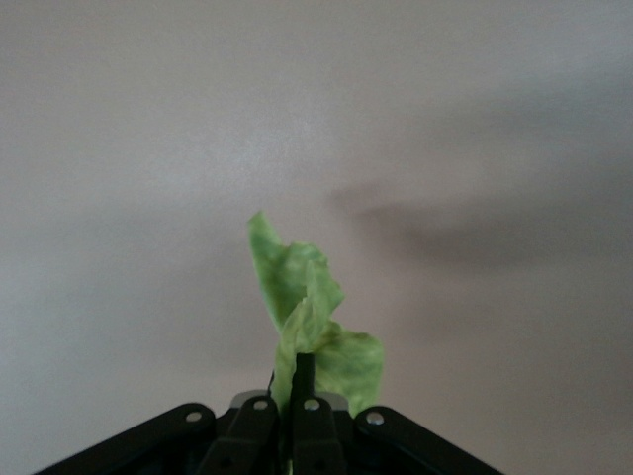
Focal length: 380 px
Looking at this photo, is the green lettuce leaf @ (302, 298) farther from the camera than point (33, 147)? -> nope
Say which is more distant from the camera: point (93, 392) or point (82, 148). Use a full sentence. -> Of the pair point (93, 392) and point (82, 148), the one farther out is point (93, 392).
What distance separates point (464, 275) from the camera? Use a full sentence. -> Looking through the camera, point (464, 275) is about 303 millimetres away.
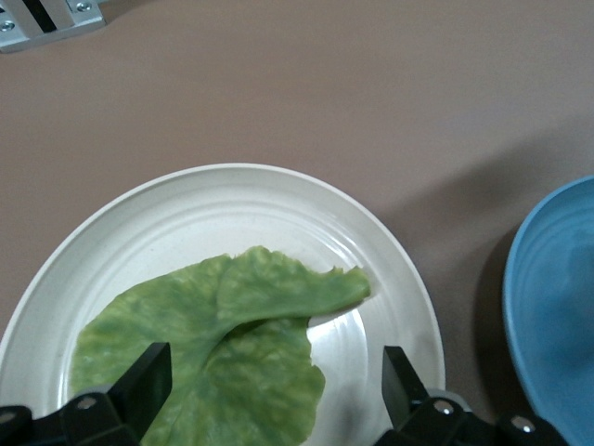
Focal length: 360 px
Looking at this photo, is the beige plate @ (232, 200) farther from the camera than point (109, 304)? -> yep
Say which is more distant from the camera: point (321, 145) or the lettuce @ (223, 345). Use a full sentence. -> Of the pair point (321, 145) and the lettuce @ (223, 345), the one farther out is point (321, 145).
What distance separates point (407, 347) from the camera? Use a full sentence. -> Looking through the camera, point (407, 347) is about 178 millimetres away.
